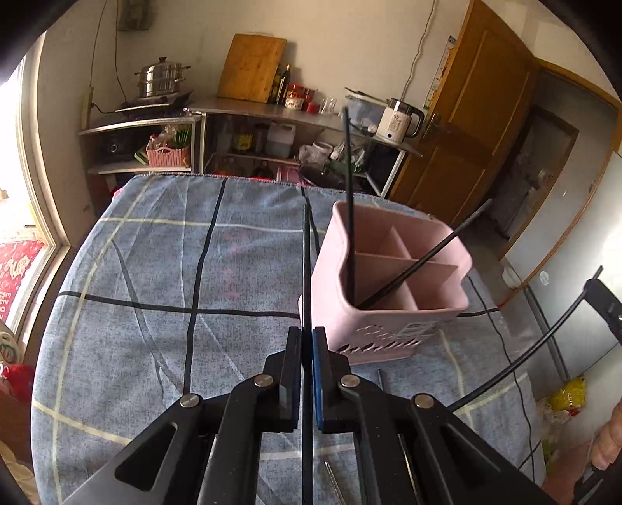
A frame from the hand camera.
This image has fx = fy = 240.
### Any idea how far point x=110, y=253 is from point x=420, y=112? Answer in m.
Best guess: 1.318m.

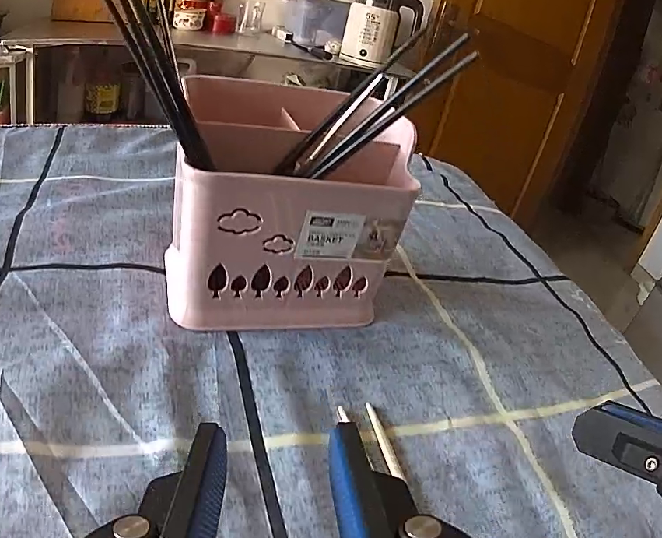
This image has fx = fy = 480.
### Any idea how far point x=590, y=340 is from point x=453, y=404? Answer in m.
Best guess: 0.205m.

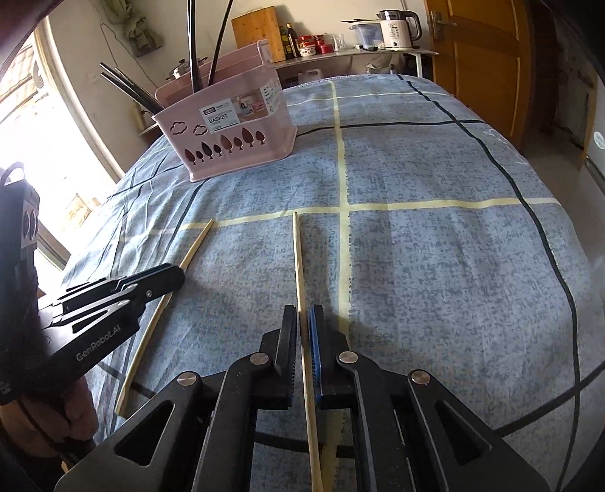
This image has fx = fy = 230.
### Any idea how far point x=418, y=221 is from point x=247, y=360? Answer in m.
Best guess: 0.136m.

